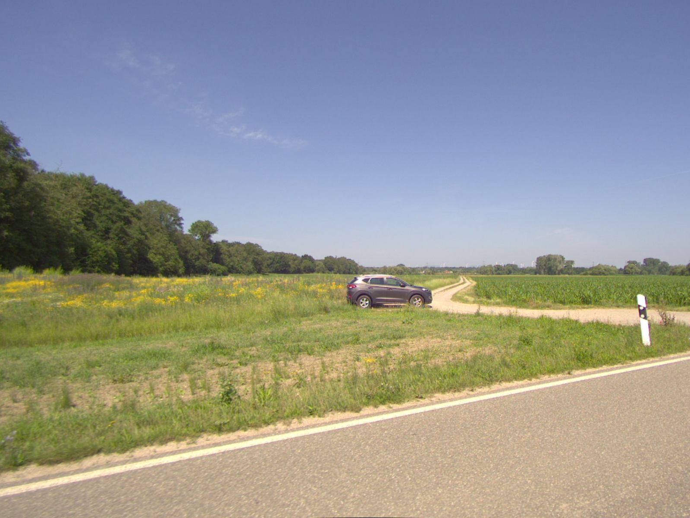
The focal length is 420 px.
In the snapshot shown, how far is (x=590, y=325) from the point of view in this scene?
39.5 feet

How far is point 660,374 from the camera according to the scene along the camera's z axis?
568 cm

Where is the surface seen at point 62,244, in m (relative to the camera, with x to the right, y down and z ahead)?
(-49.61, -2.50, 77.82)

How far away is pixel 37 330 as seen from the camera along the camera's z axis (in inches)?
516

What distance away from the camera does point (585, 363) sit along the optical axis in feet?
20.9

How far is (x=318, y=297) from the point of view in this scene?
64.9ft

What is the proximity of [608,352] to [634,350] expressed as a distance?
33.0 inches

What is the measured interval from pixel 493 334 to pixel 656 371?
5.76 m

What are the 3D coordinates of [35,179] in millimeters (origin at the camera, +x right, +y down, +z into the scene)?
(-50510, -12497, 72687)

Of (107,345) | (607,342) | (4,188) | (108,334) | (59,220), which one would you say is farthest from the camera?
(59,220)

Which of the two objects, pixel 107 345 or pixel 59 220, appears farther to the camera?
pixel 59 220

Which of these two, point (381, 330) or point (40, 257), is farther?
point (40, 257)

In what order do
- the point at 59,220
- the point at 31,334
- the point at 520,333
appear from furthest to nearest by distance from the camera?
1. the point at 59,220
2. the point at 31,334
3. the point at 520,333

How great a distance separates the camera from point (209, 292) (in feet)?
66.2

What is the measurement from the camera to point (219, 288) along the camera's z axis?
66.0 ft

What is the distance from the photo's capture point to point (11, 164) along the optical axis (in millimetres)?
63454

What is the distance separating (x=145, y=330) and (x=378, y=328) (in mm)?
7758

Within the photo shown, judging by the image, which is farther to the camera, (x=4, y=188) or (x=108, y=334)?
(x=4, y=188)

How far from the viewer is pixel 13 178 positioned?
244 feet

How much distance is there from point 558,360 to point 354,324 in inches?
348

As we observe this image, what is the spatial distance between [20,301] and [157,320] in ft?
21.0

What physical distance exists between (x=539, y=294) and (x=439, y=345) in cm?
1959

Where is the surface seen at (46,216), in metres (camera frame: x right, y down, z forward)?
(-52.47, -7.21, 78.26)
